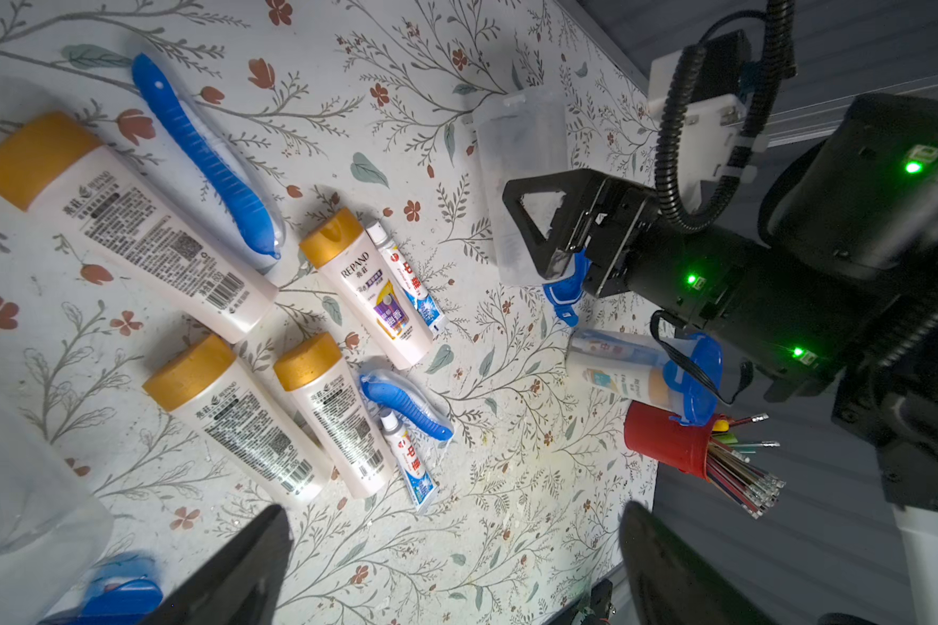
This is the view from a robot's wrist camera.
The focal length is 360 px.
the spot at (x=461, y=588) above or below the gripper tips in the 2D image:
below
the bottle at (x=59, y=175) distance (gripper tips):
0.21 m
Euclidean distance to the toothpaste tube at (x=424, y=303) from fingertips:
0.21 m
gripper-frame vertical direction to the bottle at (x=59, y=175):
up
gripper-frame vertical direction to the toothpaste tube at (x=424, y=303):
down
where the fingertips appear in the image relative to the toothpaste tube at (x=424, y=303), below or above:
below
